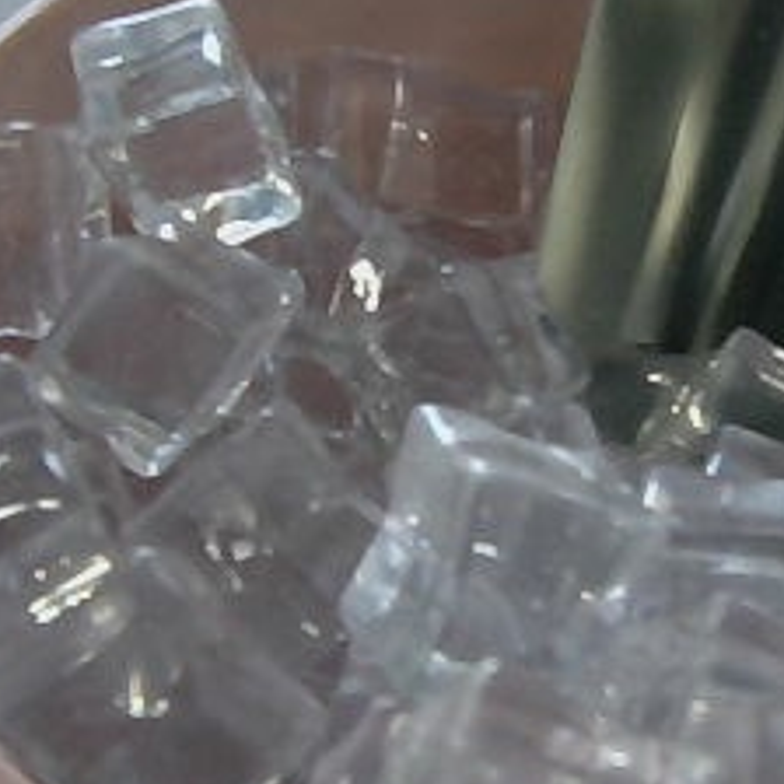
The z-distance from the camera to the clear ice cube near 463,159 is 254 mm.
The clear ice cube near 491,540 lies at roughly 172 mm from the camera.
